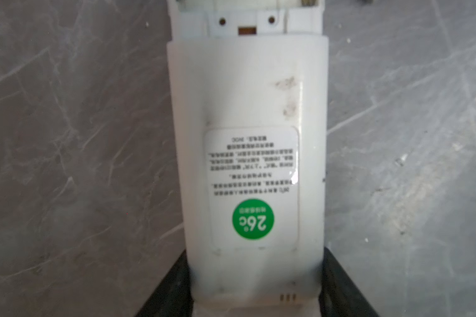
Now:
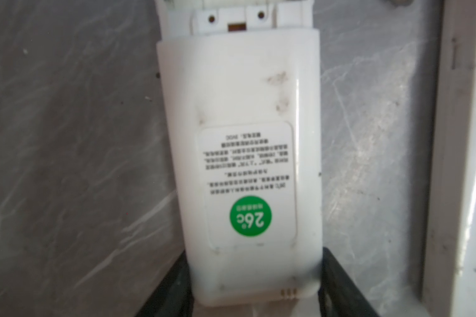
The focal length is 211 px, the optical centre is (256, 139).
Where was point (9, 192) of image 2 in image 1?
[121, 147]
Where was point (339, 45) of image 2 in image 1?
out of view
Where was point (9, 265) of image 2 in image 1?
[114, 208]
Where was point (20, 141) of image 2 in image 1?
[134, 103]
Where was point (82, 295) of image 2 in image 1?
[165, 246]
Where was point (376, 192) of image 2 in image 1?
out of view
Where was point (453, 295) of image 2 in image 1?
out of view
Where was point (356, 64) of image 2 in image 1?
out of view
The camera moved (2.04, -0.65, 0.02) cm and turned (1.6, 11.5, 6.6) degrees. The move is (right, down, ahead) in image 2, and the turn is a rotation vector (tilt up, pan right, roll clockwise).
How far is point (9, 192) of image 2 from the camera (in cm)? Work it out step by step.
In image 1: (121, 147)
Lens distortion: small
Corrected for the turn = (121, 147) rotated by (-1.6, -11.5, -6.6) degrees = (54, 176)
Shift in x = 54 − 9 = 45 px
Pixels from centre = 54 − 256 = -202 px
Depth = (focal length × move right − pixels from centre × move ahead) / shift = (211 × 2.04 − (-202) × 0.02) / 45 = (430.44 − (-4.04)) / 45 = 434.48 / 45 = 9.7 cm
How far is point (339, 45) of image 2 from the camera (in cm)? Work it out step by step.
In image 1: out of view, so can't triangulate
Estimated depth ≈ 8.2 cm
